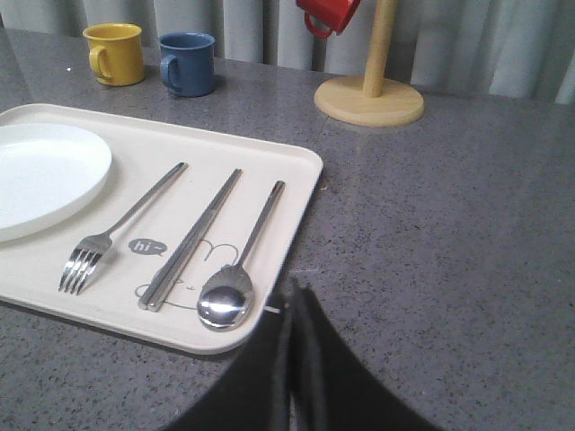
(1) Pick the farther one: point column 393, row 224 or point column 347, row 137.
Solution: point column 347, row 137
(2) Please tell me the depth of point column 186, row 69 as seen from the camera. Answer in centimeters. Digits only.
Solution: 57.9
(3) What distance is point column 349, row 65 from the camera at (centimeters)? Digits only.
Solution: 70.1
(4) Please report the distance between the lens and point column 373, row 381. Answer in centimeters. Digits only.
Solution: 7.4
